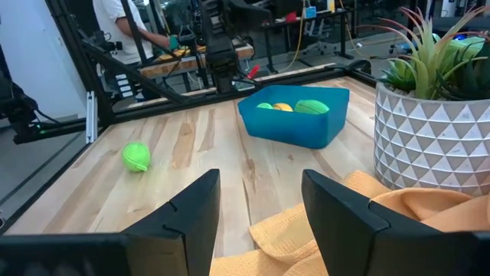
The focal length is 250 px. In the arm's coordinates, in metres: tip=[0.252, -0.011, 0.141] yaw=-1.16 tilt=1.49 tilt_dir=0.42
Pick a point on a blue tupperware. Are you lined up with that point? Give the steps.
Blue tupperware: pixel (308, 130)
Spot straight below the gripper: below the image
Gap right in the image ≈ 0.077 m
Gap up in the image ≈ 0.282 m
Image right, in the arm's axes = (cos(yaw), sin(yaw)) = (cos(-1.16), sin(-1.16)) = (0.399, -0.917)
Image up, in the arm's axes = (-sin(yaw), cos(yaw)) = (0.917, 0.399)
Move = gap right × image right + gap up × image up = 0.077 × (0.399, -0.917) + 0.282 × (0.917, 0.399) = (0.289, 0.042) m
Goal = tip + move = (0.252, -0.011) + (0.289, 0.042) = (0.541, 0.031) m
Distance to move = √(0.289² + 0.042²) = 0.292 m
Lined up (within 0.02 m)? 0.292 ≥ 0.02, so no
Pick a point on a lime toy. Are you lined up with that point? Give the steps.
Lime toy: pixel (136, 158)
Spot straight below the gripper: below the image
Gap right in the image ≈ -0.232 m
Gap up in the image ≈ 0.303 m
Image right, in the arm's axes = (cos(yaw), sin(yaw)) = (cos(-1.16), sin(-1.16)) = (0.399, -0.917)
Image up, in the arm's axes = (-sin(yaw), cos(yaw)) = (0.917, 0.399)
Move = gap right × image right + gap up × image up = -0.232 × (0.399, -0.917) + 0.303 × (0.917, 0.399) = (0.185, 0.334) m
Goal = tip + move = (0.252, -0.011) + (0.185, 0.334) = (0.437, 0.323) m
Distance to move = √(0.185² + 0.334²) = 0.382 m
Lined up (within 0.02 m)? 0.382 ≥ 0.02, so no
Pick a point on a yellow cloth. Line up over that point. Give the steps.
Yellow cloth: pixel (453, 211)
Spot straight below the gripper: below the image
Gap right in the image ≈ 0.163 m
Gap up in the image ≈ 0.085 m
Image right, in the arm's axes = (cos(yaw), sin(yaw)) = (cos(-1.16), sin(-1.16)) = (0.399, -0.917)
Image up, in the arm's axes = (-sin(yaw), cos(yaw)) = (0.917, 0.399)
Move = gap right × image right + gap up × image up = 0.163 × (0.399, -0.917) + 0.085 × (0.917, 0.399) = (0.143, -0.116) m
Goal = tip + move = (0.252, -0.011) + (0.143, -0.116) = (0.395, -0.127) m
Distance to move = √(0.143² + (-0.116)²) = 0.184 m
Lined up already (within 0.02 m)? 0.184 ≥ 0.02, so no
